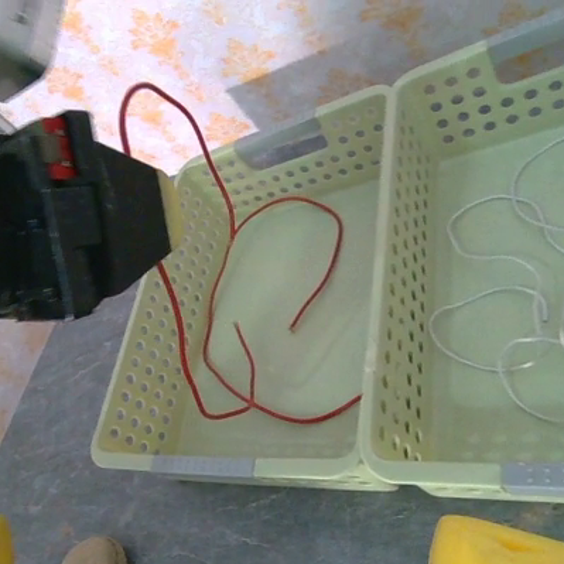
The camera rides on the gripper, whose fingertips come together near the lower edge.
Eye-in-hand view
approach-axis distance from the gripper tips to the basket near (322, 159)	0.42 meters
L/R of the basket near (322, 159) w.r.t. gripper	Right
